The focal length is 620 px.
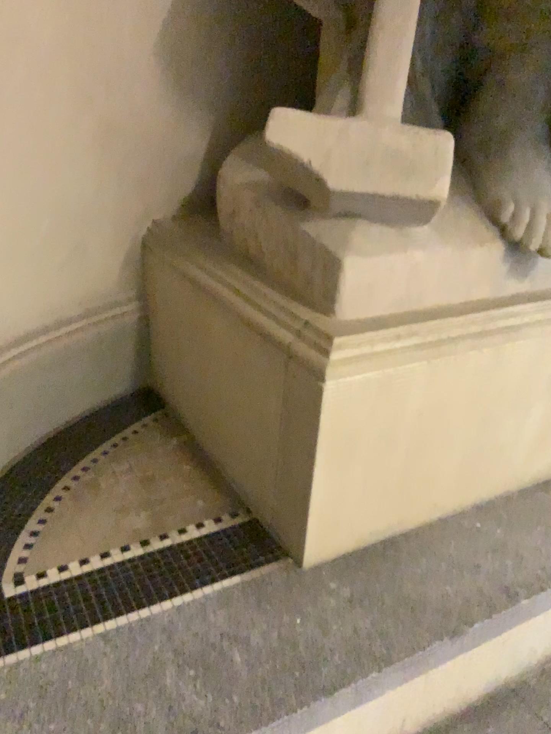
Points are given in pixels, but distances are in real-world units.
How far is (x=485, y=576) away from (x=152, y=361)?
44.2 inches

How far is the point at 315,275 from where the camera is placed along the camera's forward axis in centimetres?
121

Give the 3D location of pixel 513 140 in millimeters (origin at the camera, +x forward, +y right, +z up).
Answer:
(1324, 508, 482)

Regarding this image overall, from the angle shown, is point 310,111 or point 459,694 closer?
point 459,694

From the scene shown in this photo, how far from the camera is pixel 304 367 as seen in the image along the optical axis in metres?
1.14

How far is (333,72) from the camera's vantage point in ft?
5.09

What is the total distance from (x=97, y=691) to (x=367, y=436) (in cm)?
65

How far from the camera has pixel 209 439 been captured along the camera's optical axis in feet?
5.26

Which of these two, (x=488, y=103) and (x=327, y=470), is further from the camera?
(x=488, y=103)

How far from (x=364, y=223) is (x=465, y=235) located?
241 millimetres

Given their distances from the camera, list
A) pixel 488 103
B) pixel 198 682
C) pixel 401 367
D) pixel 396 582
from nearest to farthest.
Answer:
pixel 198 682 < pixel 401 367 < pixel 396 582 < pixel 488 103

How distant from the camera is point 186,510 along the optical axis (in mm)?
1436

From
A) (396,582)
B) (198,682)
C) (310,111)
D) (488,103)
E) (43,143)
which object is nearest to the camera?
(198,682)

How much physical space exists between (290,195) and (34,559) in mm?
937

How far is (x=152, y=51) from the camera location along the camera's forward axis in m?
1.65

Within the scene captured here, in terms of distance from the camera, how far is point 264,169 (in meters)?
1.48

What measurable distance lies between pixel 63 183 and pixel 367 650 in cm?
128

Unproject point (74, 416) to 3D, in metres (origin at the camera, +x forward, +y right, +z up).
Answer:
(1.76, -0.58, -0.15)

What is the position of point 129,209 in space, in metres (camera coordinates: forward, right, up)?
(1.76, -0.42, 0.44)

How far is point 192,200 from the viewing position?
191 cm

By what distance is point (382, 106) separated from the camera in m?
1.15

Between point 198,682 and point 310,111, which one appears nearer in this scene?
point 198,682

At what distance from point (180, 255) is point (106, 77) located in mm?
480
